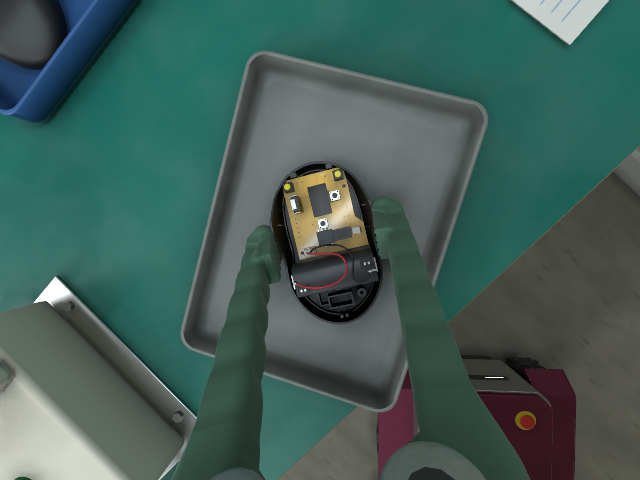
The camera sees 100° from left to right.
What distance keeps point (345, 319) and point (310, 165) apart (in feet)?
0.333

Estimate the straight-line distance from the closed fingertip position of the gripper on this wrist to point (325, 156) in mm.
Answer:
52

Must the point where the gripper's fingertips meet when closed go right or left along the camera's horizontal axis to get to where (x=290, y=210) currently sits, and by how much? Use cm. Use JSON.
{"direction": "left", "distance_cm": 2.2}

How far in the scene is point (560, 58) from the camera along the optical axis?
170mm

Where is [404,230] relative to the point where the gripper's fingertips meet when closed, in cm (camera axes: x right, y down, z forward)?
(3.7, 0.2, -4.4)

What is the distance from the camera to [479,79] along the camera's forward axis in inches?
6.90

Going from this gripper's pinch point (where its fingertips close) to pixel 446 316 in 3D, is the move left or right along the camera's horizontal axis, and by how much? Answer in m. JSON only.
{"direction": "right", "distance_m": 0.084}

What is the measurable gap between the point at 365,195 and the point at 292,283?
72 millimetres

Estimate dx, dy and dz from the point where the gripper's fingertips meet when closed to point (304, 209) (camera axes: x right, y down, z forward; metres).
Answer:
(-0.013, -0.013, 0.001)

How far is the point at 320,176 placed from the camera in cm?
17.2

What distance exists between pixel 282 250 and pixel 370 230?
0.057m

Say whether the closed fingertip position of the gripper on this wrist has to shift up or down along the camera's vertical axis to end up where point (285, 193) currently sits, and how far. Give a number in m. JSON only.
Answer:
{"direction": "up", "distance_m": 0.024}

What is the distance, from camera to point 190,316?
0.606ft

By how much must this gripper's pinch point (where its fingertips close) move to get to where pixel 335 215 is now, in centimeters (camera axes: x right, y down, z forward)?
(0.7, -0.9, -0.1)

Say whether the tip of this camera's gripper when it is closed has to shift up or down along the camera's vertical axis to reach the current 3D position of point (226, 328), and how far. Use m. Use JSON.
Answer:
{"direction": "down", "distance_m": 0.038}

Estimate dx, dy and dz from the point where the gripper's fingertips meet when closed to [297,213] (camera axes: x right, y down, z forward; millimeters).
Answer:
(-17, -10, -6)

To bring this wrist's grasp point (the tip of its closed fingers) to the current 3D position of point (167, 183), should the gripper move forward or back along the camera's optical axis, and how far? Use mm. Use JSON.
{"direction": "forward", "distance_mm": 26}

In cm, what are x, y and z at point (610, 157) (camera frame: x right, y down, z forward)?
(18.4, -5.2, 17.1)

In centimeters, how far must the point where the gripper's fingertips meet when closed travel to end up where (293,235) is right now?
2.2

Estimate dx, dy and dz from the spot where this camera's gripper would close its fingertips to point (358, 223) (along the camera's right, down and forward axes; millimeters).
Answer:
(21, -4, -2)
